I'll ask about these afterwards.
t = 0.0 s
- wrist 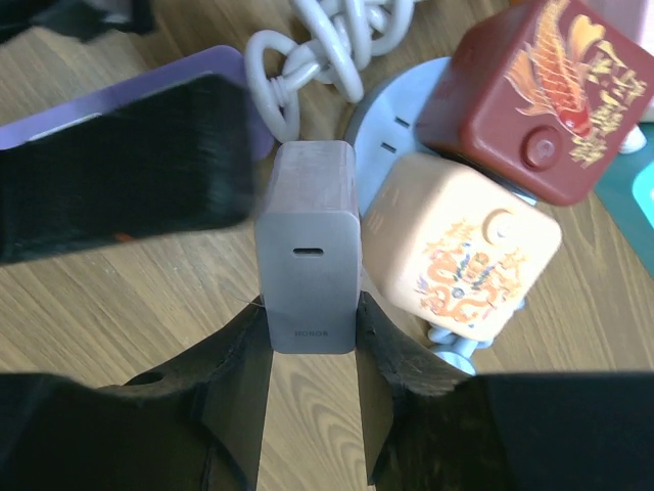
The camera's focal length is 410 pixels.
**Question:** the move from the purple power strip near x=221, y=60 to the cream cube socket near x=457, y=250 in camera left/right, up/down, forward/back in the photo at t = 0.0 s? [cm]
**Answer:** right 8.9, then down 7.8, then back 2.6

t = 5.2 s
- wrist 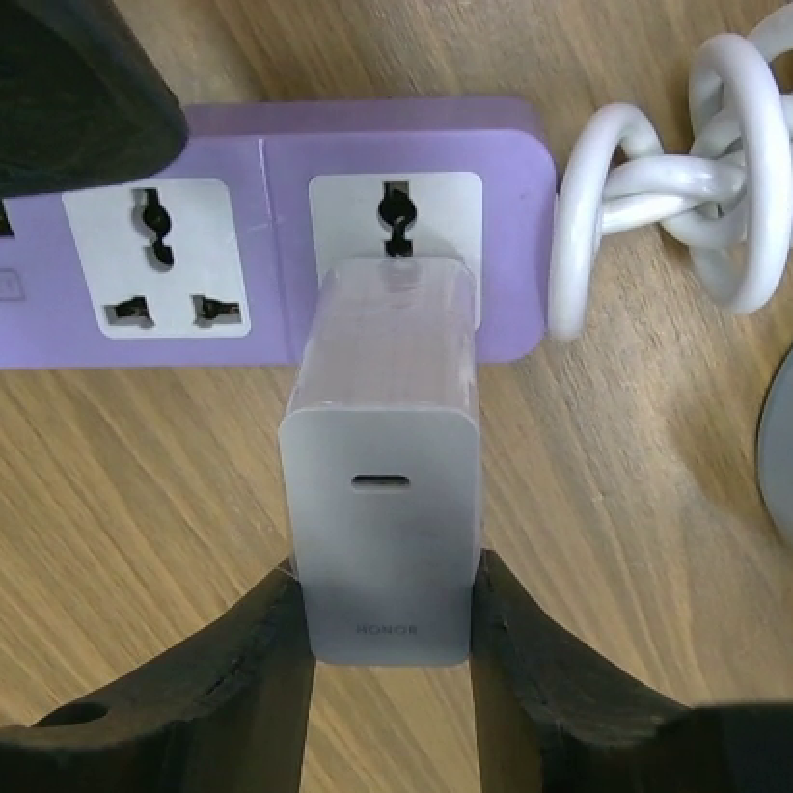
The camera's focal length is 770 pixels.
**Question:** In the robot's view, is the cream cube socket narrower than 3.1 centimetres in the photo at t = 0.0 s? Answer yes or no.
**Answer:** no

